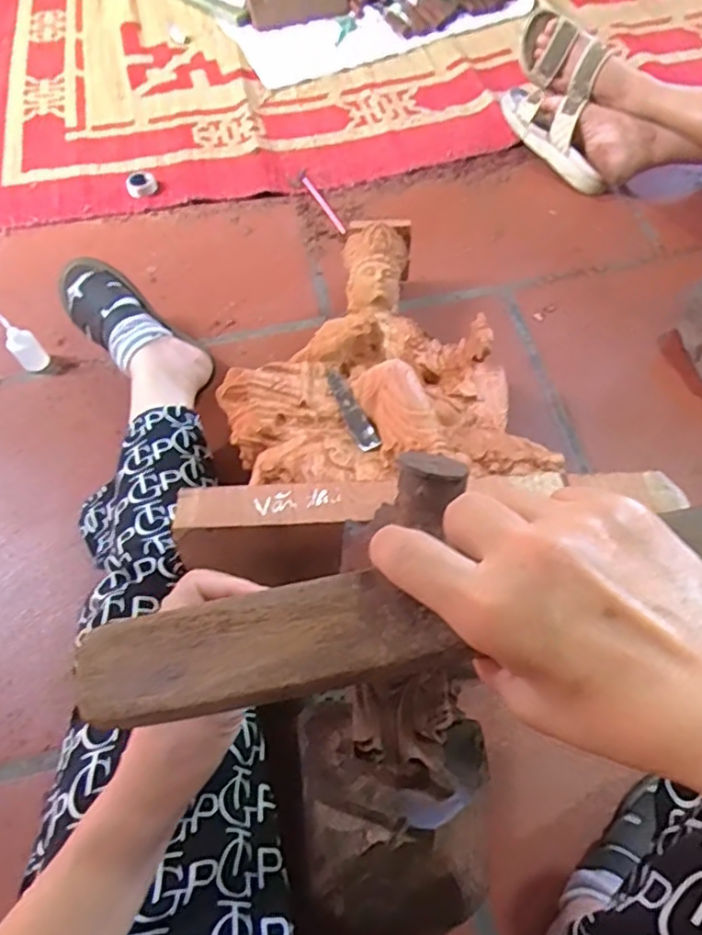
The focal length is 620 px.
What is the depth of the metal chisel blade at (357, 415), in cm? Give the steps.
Endpoints: (328, 371), (373, 450)
Actual size ≈ 9.5 cm
Size in the image = √((373 - 328)² + (450 - 371)²) = 91 px
Distance from the camera = focal length × actual size / size in the image = 620 × 9.5 / 91 = 64.7 cm
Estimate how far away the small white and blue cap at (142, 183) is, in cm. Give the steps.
Endpoints: (125, 185), (158, 185)
Actual size ≈ 5.6 cm
Size in the image = 158 - 125 = 33 px
Distance from the camera = focal length × actual size / size in the image = 620 × 5.6 / 33 = 105.2 cm
